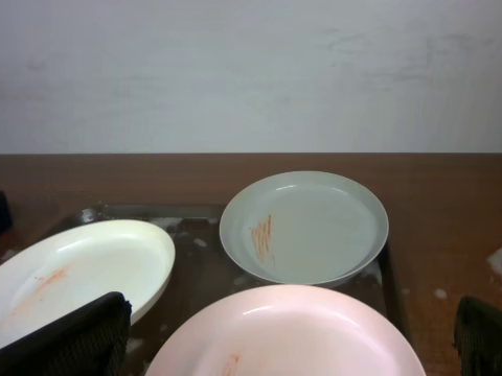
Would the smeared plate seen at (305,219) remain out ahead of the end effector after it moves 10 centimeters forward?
Yes.
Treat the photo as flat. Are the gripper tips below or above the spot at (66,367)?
Above.
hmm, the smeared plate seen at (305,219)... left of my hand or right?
right
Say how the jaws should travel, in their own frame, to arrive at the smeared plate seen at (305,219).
Right: 1.8 centimeters, down: 13.8 centimeters, forward: 29.0 centimeters.
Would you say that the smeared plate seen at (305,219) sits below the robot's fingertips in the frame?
No.
